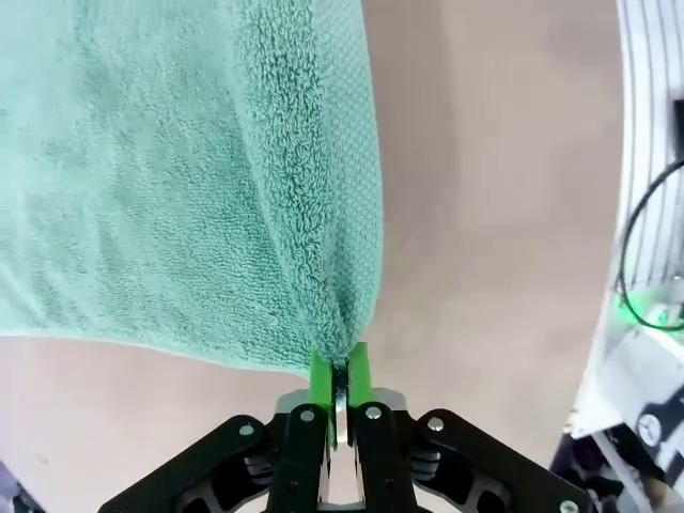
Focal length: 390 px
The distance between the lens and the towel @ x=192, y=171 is 168 mm.
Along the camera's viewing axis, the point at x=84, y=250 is 178 mm out.
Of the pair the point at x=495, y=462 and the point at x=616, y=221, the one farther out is the point at x=616, y=221.
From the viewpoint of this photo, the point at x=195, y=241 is 178 mm away.
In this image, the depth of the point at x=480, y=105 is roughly 166 mm.
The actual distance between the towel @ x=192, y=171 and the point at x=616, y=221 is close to 235 mm.
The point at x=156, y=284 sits 187 mm from the camera.
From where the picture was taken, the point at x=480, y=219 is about 189 mm away.
